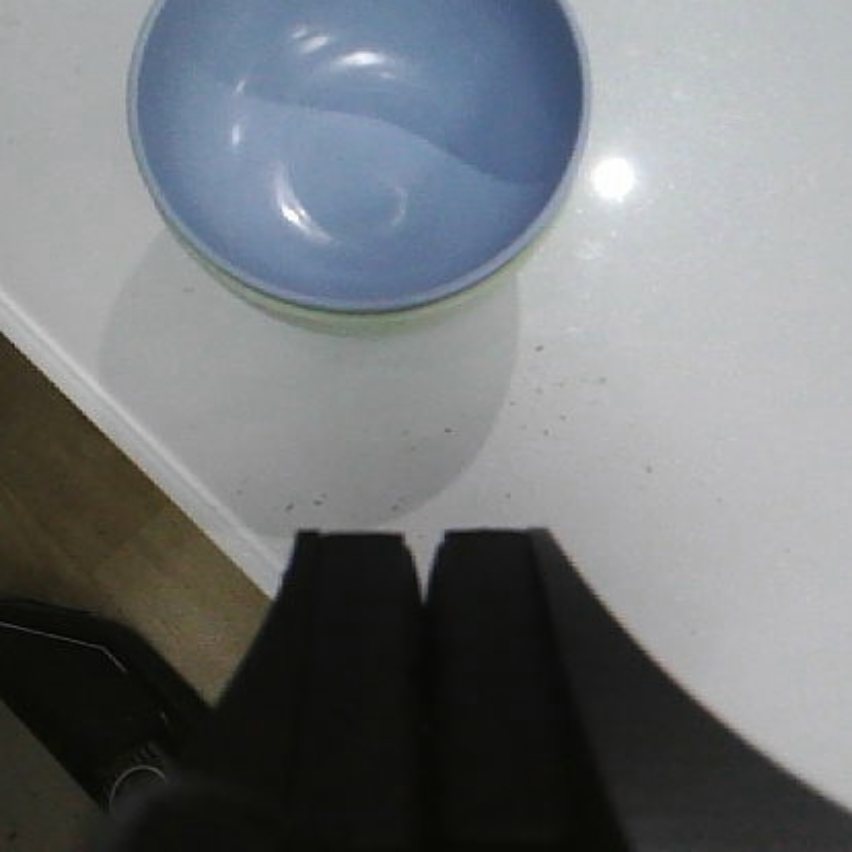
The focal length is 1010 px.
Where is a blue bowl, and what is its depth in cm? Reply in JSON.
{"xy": [359, 81], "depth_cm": 34.9}
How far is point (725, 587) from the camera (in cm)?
31.4
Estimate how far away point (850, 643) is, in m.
0.308
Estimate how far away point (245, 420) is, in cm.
33.2
